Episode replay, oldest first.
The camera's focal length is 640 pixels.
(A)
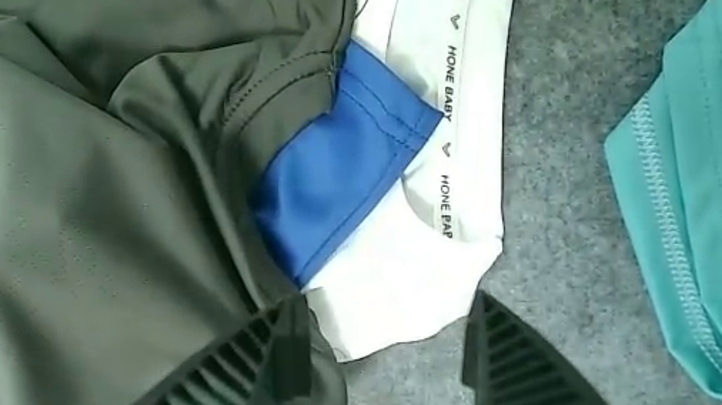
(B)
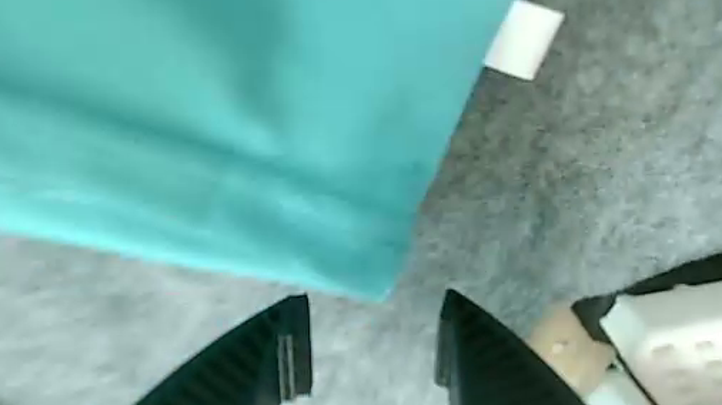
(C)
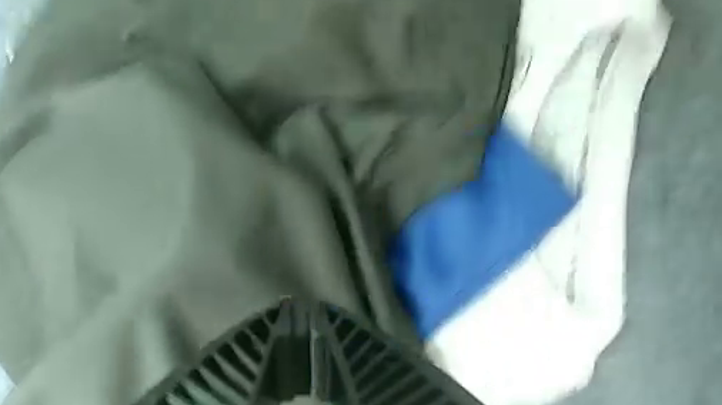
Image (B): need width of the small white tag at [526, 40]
0.4 inches
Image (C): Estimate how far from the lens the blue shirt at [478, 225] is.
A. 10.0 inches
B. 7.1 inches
A. 10.0 inches
